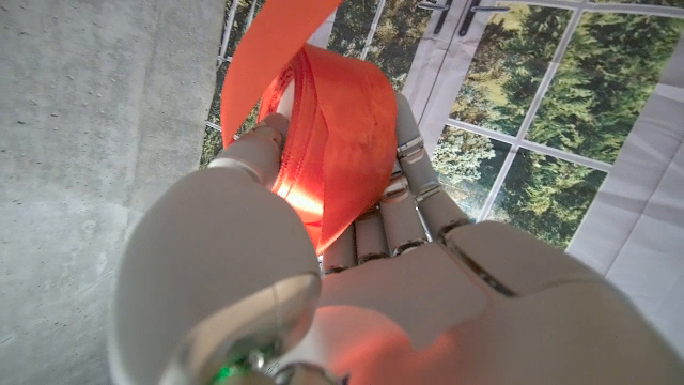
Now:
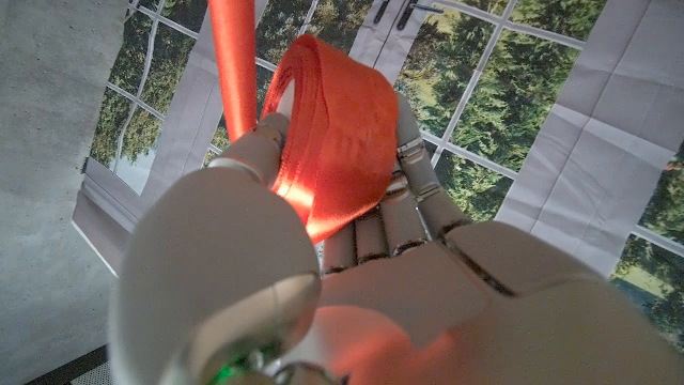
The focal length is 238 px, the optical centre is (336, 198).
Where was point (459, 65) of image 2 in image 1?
[531, 60]
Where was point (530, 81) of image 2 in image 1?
[623, 64]
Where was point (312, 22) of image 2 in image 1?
[373, 44]
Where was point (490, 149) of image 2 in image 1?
[574, 142]
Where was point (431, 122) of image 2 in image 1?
[502, 121]
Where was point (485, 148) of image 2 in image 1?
[569, 141]
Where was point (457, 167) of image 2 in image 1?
[537, 164]
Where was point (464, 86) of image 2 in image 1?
[538, 80]
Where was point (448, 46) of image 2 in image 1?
[517, 42]
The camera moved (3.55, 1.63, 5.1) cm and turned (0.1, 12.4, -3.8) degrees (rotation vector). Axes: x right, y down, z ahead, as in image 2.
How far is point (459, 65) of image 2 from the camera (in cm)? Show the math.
In image 1: (531, 60)
Lens distortion: small, but non-square pixels can throw off triangulation
Depth ≈ 39.1 cm
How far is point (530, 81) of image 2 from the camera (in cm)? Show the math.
In image 1: (623, 64)
Lens distortion: small, but non-square pixels can throw off triangulation
Depth ≈ 36.6 cm
